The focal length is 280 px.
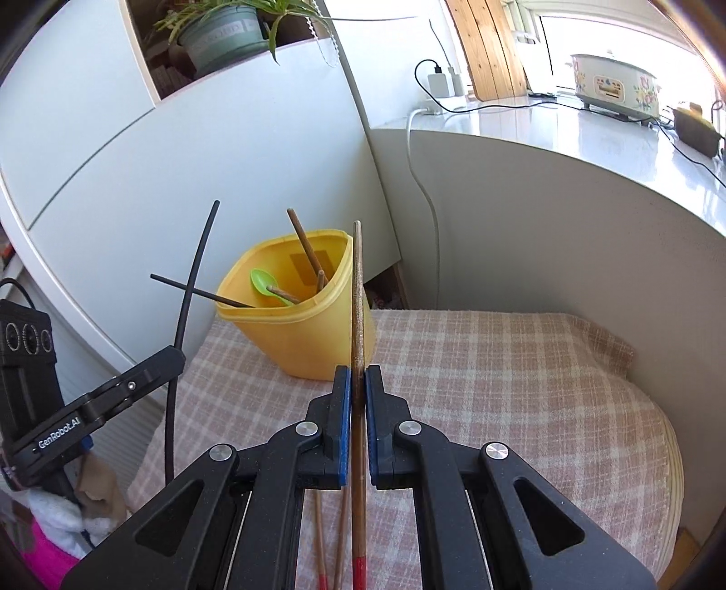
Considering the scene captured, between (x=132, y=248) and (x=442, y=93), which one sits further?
(x=442, y=93)

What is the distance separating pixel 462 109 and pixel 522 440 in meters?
0.559

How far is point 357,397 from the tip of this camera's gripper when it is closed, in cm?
2.3

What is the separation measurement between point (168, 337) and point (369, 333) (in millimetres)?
397

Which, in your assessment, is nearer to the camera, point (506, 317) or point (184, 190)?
point (506, 317)

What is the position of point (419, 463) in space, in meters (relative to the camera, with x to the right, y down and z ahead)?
(0.015, 0.041, 0.061)

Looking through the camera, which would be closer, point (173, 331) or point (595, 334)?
point (595, 334)

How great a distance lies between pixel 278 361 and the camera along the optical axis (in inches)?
12.03

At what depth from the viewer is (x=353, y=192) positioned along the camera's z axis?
51.2 cm

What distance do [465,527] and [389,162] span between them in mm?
515

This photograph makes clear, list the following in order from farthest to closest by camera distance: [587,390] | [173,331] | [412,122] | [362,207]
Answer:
1. [362,207]
2. [173,331]
3. [412,122]
4. [587,390]

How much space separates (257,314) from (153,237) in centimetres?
29.6

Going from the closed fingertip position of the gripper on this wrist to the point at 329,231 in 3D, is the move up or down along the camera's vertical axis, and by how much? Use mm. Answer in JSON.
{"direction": "up", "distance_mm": 109}

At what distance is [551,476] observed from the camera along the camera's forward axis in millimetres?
165

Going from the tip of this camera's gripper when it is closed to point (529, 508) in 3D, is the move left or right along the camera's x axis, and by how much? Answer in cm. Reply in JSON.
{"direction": "right", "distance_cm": 4.1}

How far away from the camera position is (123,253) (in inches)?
12.95

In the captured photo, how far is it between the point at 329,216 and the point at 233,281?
27.9 cm

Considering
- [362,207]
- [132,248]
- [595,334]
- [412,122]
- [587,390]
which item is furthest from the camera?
[362,207]

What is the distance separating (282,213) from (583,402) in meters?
0.510

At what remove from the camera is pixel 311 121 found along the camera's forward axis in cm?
39.6

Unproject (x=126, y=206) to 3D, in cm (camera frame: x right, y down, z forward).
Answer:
(-35.6, -14.6, 30.0)

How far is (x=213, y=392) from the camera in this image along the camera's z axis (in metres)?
0.349

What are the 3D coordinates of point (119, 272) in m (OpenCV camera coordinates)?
(-0.397, -0.050, 0.337)

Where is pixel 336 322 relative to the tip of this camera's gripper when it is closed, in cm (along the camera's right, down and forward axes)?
(-2.0, -1.8, 11.4)

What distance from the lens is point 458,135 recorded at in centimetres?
29.6

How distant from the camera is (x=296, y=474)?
58mm

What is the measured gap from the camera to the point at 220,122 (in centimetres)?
32.1
